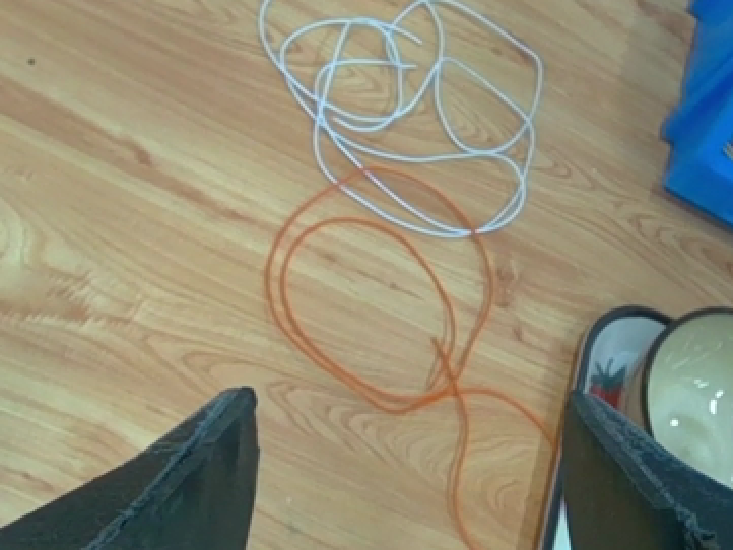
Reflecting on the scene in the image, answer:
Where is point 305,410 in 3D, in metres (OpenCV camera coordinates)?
(-0.030, 0.068, 0.435)

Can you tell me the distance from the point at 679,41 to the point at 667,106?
70 mm

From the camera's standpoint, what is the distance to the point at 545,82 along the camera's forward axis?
0.59 metres

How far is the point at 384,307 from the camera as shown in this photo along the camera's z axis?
0.47 metres

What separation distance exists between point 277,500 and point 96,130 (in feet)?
0.70

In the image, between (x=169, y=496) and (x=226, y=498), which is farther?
(x=226, y=498)

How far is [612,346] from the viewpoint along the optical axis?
49.7 centimetres

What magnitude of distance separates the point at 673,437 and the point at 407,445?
0.15m

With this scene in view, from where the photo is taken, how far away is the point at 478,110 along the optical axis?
556 millimetres

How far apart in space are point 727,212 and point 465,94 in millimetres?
183

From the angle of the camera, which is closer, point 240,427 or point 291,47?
point 240,427

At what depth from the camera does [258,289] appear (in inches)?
17.96

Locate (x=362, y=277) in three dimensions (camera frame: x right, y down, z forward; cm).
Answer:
(-0.2, 0.1, 47.8)

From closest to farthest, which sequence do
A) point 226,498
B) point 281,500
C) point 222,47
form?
point 226,498 → point 281,500 → point 222,47

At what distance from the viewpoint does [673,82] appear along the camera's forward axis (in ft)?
2.06

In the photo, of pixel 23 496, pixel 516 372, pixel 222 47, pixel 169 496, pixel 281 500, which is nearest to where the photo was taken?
pixel 169 496

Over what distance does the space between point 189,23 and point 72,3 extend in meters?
0.06

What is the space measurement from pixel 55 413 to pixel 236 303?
10.1 cm

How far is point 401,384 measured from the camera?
45.7 cm

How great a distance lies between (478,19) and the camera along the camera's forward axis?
1.932 feet

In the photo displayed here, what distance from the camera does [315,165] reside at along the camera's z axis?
50.0 cm

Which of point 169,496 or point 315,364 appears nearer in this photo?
point 169,496

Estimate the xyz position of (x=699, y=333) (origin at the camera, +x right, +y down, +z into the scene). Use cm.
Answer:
(17.8, 3.1, 45.6)
